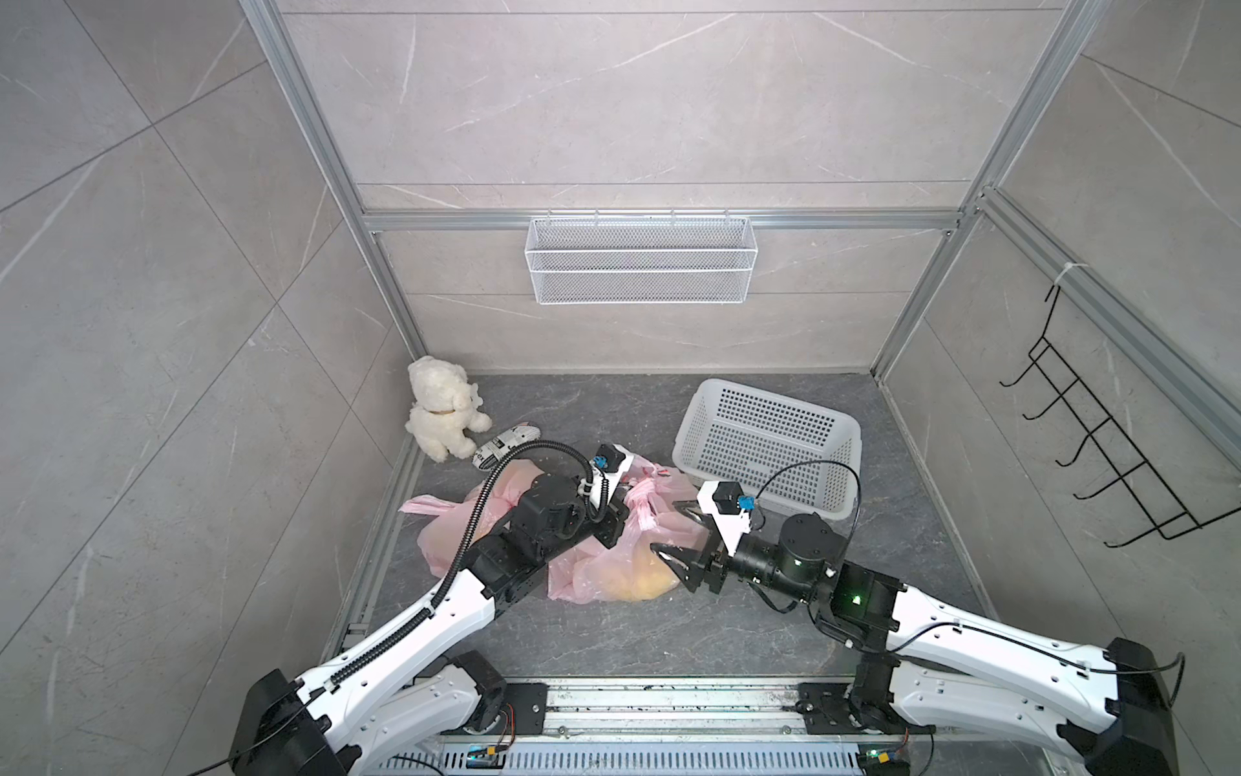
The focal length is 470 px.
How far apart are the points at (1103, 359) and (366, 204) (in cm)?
127.7
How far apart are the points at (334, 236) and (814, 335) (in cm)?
106.7
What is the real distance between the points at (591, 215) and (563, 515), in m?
0.613
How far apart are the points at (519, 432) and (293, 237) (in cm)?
53.8
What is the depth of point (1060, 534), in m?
0.761
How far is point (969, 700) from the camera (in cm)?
55.7
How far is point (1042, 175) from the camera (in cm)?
78.2
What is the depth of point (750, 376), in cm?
122.2
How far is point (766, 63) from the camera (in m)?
0.749
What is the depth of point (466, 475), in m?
1.038
